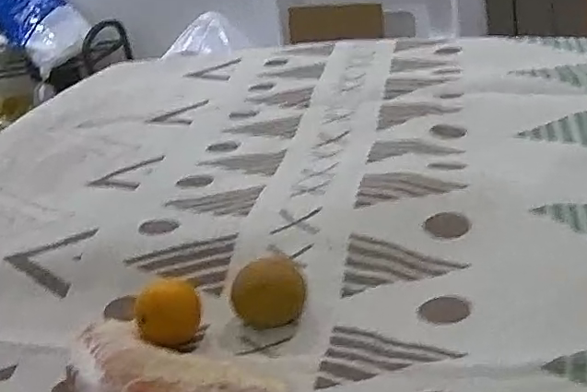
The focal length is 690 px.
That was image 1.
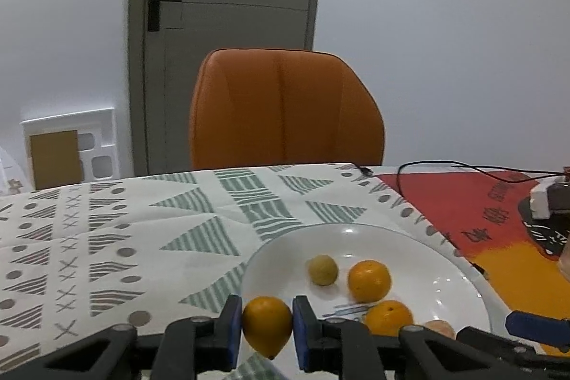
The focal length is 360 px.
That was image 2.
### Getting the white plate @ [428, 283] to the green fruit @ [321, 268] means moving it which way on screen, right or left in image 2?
left

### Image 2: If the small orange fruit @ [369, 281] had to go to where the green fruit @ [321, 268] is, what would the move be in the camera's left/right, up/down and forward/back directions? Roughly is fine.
4 cm left; 1 cm up; 2 cm forward

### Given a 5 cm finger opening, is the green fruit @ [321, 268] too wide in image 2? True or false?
false

